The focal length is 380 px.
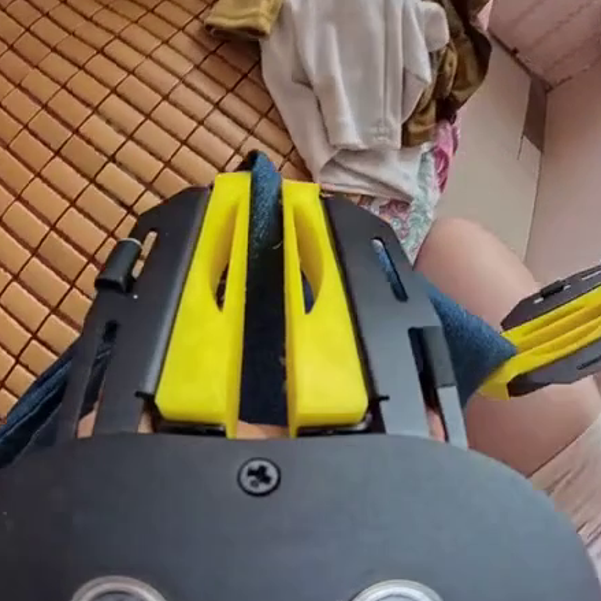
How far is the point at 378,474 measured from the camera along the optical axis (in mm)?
58

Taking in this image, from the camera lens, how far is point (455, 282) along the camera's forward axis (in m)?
0.39

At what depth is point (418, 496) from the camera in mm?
56

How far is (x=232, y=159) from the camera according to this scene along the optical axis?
0.32m

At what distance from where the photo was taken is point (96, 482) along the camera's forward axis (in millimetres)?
53

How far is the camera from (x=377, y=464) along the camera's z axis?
59 millimetres

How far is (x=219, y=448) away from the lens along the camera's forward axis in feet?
0.19
